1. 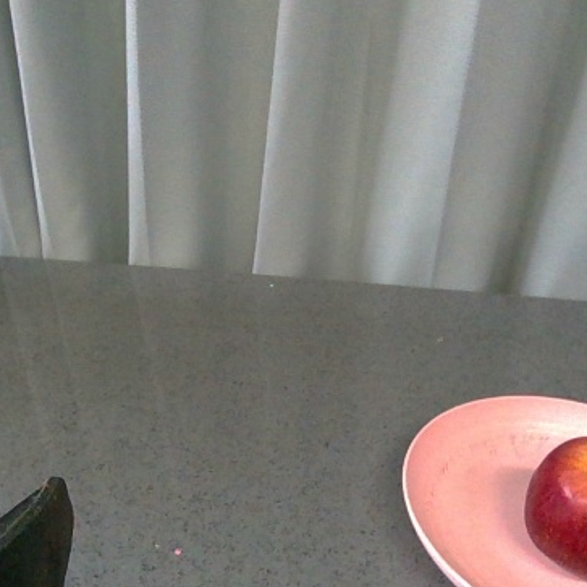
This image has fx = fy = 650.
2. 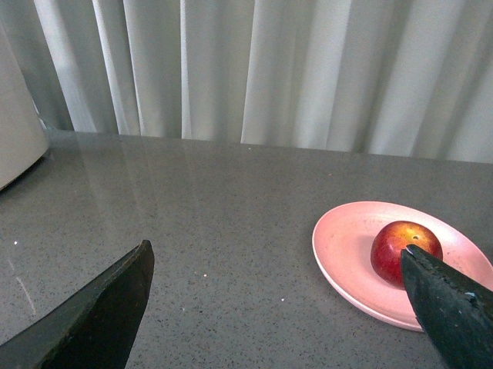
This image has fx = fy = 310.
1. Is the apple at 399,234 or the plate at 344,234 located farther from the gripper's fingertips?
plate
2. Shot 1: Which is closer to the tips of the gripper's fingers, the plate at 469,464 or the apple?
apple
